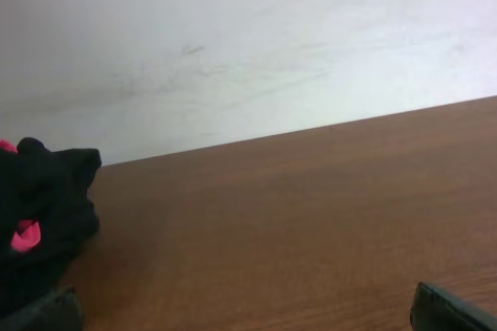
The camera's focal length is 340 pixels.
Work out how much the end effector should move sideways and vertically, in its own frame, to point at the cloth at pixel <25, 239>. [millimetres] To center the cloth at pixel <25, 239> on the tool axis, the gripper moves 197 millimetres to the left and 105 millimetres down.
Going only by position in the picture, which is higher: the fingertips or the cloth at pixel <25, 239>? The cloth at pixel <25, 239> is higher in the picture.
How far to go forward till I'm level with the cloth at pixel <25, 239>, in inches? Around 6.9 inches to go.
